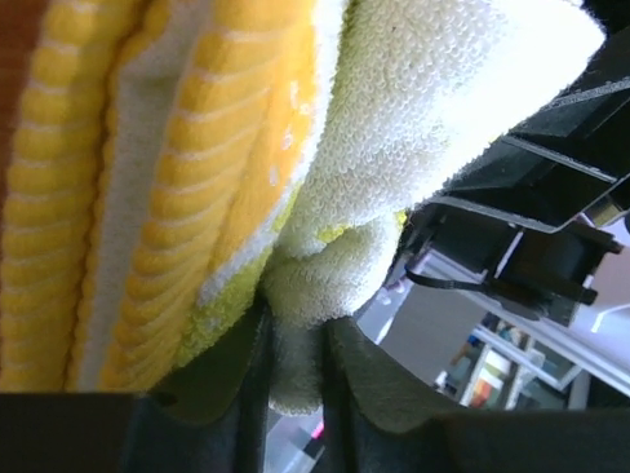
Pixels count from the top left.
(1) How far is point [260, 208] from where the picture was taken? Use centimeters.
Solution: about 9.6cm
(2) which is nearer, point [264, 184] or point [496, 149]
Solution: point [264, 184]
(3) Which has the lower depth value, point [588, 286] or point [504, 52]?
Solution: point [504, 52]
